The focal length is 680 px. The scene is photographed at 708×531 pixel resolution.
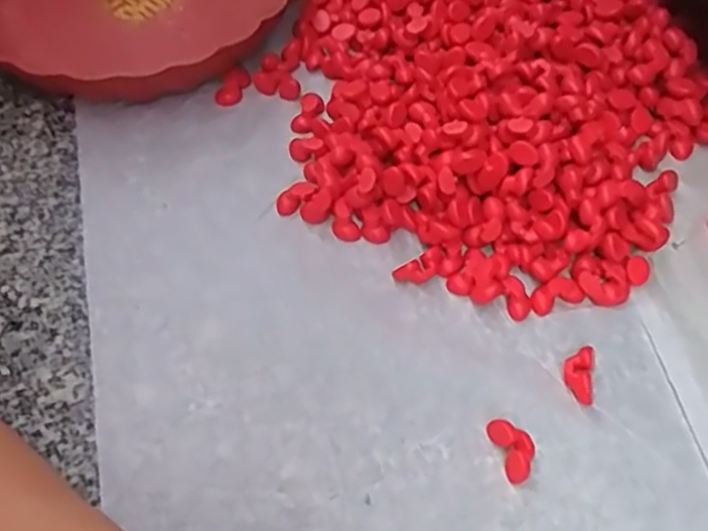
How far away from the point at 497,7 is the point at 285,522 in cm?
33.6

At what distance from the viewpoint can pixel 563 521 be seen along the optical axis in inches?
13.00

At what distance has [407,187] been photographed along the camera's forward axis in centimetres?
39.6

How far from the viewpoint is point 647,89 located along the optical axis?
421 millimetres

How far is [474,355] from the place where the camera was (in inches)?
14.35

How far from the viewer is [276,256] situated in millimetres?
394

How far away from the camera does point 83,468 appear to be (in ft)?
1.091

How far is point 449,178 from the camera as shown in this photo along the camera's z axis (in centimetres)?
38.8

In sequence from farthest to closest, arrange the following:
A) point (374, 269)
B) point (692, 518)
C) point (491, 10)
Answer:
point (491, 10), point (374, 269), point (692, 518)

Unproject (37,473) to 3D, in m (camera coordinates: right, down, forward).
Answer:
(-0.134, 0.088, 0.285)

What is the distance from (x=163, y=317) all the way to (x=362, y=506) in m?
0.148

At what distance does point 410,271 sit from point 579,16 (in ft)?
0.683

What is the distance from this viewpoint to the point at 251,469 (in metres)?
0.334

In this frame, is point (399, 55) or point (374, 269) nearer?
point (374, 269)

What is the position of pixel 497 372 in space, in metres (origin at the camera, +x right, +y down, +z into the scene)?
(0.076, 0.057, 0.361)

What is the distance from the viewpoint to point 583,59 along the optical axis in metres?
0.418

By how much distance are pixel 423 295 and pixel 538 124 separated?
4.70 inches

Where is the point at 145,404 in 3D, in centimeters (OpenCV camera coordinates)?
(-10.8, 7.2, 34.9)

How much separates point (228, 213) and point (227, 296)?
0.053m

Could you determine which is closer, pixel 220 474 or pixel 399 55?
pixel 220 474

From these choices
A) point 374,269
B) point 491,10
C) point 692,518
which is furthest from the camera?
point 491,10

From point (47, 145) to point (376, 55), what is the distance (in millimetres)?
221

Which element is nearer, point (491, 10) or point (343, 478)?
point (343, 478)
